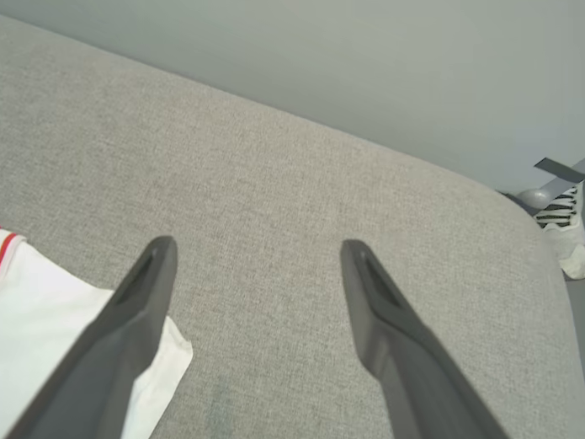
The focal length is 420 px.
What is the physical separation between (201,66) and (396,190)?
33.5 centimetres

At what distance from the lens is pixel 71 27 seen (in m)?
0.530

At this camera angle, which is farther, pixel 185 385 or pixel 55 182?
pixel 55 182

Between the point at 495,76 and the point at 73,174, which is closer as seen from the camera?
the point at 73,174

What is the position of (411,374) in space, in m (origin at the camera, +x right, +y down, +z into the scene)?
(0.021, 0.027, 0.076)

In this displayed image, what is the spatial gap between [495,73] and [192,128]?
1.145 feet

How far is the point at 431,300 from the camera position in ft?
1.011

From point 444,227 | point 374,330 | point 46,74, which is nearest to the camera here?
point 374,330

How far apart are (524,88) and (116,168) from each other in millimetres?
446

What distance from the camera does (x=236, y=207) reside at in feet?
0.952

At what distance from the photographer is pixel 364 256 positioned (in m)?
0.099

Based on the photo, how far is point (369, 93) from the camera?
20.74 inches

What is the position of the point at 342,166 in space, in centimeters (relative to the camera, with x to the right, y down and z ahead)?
(4.1, -4.5, 35.5)

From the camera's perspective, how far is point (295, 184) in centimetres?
32.1

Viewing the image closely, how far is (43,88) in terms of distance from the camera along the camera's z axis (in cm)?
28.9

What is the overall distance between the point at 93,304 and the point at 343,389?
0.507 ft

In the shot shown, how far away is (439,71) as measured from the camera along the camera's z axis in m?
0.484
